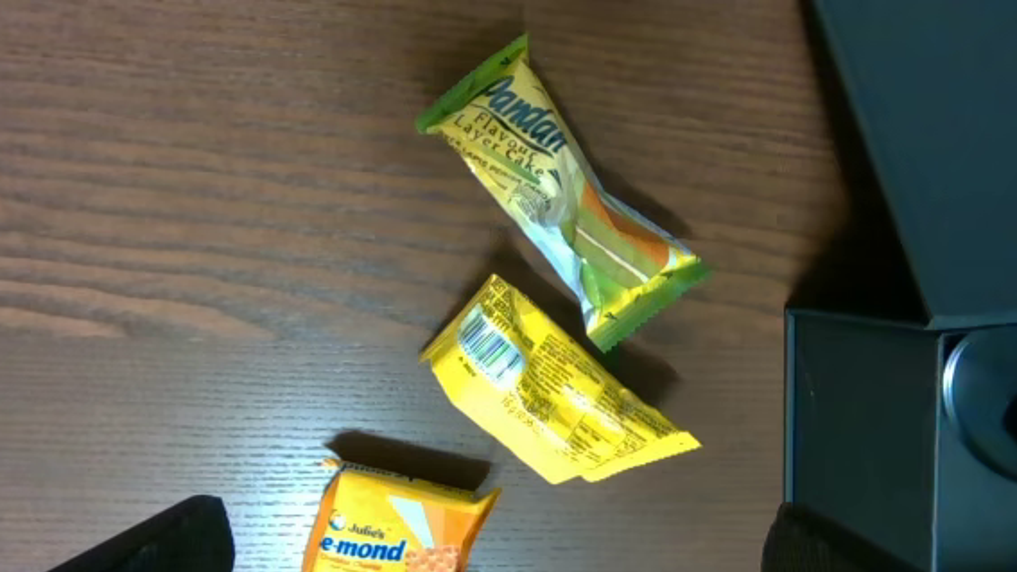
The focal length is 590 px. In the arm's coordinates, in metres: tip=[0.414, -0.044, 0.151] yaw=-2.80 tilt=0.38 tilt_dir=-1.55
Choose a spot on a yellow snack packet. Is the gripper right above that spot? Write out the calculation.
Yellow snack packet: pixel (519, 375)
Where the gripper would land: (448, 374)
Gap right in the picture ~ 0.027 m
Gap up in the picture ~ 0.001 m
Picture right, in the arm's axes = (cos(yaw), sin(yaw)) = (cos(-2.80), sin(-2.80)) = (-0.942, -0.335)
Picture up, in the arm's axes = (-sin(yaw), cos(yaw)) = (0.335, -0.942)
Move = gap right * picture right + gap up * picture up = 0.027 * (-0.942, -0.335) + 0.001 * (0.335, -0.942) = (-0.025, -0.010) m
Goal = tip + move = (0.414, -0.044) + (-0.025, -0.010) = (0.389, -0.054) m
Distance to move = sqrt((-0.025)**2 + (-0.010)**2) = 0.027 m
Lined up (within 0.02 m)? 0.027 >= 0.02, so no
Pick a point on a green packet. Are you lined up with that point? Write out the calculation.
Green packet: pixel (623, 262)
Where the gripper would land: (448, 374)
Gap right in the picture ~ 0.066 m
Gap up in the picture ~ 0.045 m
Picture right, in the arm's axes = (cos(yaw), sin(yaw)) = (cos(-2.80), sin(-2.80)) = (-0.942, -0.335)
Picture up, in the arm's axes = (-sin(yaw), cos(yaw)) = (0.335, -0.942)
Move = gap right * picture right + gap up * picture up = 0.066 * (-0.942, -0.335) + 0.045 * (0.335, -0.942) = (-0.047, -0.065) m
Goal = tip + move = (0.414, -0.044) + (-0.047, -0.065) = (0.367, -0.109) m
Distance to move = sqrt((-0.047)**2 + (-0.065)**2) = 0.080 m
Lined up (within 0.02 m)? 0.080 >= 0.02, so no
